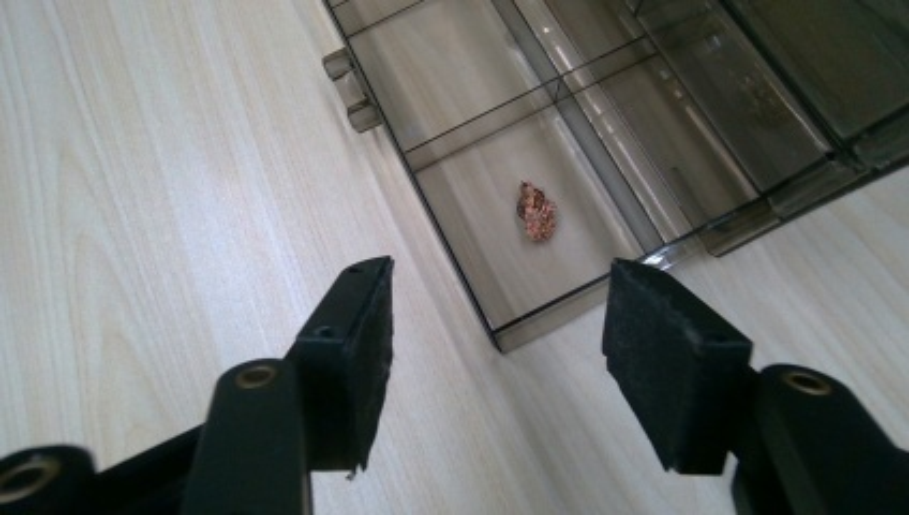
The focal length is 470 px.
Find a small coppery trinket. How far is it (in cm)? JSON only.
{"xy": [534, 207], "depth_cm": 17.5}
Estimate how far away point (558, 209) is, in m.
0.182
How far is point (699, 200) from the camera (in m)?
0.179
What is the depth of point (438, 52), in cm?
20.1
